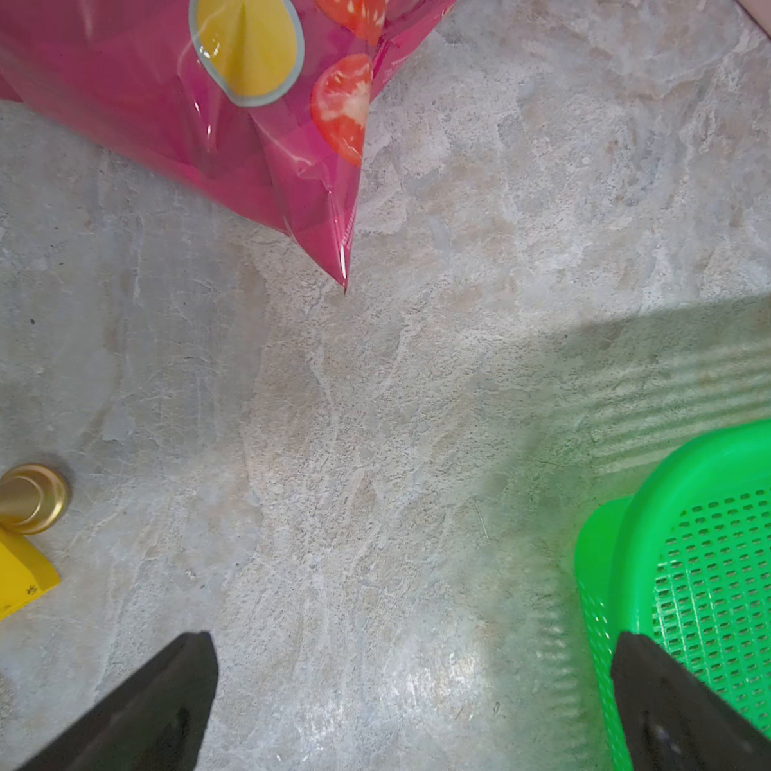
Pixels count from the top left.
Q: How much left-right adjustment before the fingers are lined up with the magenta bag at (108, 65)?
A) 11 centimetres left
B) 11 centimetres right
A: A
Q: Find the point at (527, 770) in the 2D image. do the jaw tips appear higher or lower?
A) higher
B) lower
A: A
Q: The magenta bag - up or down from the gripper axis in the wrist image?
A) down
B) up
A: B
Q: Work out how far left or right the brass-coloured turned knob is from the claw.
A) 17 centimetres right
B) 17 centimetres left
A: B
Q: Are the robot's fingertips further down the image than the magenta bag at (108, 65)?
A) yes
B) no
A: A
